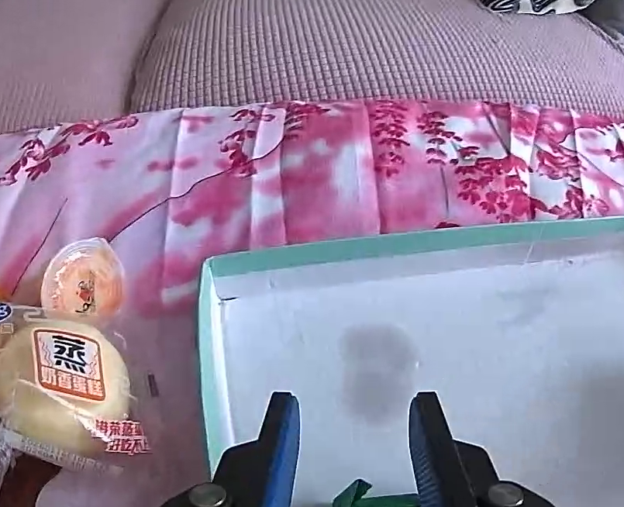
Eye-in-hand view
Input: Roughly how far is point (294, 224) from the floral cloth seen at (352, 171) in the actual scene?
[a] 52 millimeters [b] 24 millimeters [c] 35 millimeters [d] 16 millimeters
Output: [a] 52 millimeters
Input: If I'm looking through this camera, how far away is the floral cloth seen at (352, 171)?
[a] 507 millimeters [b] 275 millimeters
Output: [b] 275 millimeters
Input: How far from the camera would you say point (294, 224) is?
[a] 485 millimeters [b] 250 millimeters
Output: [b] 250 millimeters
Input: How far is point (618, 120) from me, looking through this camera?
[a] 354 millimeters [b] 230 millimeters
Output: [a] 354 millimeters
